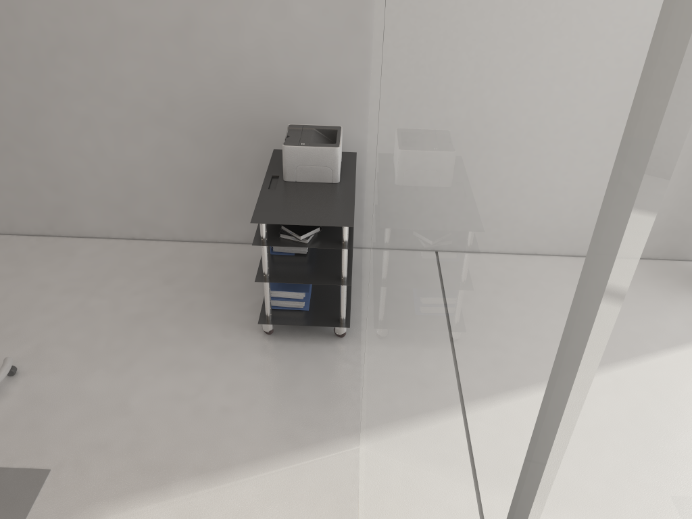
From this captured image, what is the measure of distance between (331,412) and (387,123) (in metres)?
2.18

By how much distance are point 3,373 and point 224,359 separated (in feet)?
3.93

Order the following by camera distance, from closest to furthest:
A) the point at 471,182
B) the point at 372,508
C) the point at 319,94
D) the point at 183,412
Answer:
the point at 471,182
the point at 372,508
the point at 183,412
the point at 319,94

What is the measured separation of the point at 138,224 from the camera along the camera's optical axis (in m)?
4.60

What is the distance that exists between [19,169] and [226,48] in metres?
1.84

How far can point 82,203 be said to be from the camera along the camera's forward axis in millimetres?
4511

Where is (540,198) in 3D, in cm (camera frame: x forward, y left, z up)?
(23, -8, 2)

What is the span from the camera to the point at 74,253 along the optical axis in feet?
14.7

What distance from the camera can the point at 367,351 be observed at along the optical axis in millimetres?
2302

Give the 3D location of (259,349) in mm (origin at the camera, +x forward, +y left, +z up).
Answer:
(3691, 535, -551)

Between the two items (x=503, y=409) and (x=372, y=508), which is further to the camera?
(x=372, y=508)

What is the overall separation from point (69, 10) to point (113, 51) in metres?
0.33

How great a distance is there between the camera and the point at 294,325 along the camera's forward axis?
3.68 m

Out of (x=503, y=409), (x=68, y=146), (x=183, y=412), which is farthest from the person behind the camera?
(x=68, y=146)

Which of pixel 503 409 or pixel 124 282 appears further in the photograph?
pixel 124 282

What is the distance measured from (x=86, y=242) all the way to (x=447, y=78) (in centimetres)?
463

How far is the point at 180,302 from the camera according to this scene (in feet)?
13.3

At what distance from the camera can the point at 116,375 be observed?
3477 mm

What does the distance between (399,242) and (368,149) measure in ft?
9.32

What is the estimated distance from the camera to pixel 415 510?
0.60m

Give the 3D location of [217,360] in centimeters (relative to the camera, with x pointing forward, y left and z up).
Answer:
(360, 77, -61)

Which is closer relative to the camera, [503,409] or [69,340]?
[503,409]

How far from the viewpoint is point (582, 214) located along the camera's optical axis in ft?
0.62
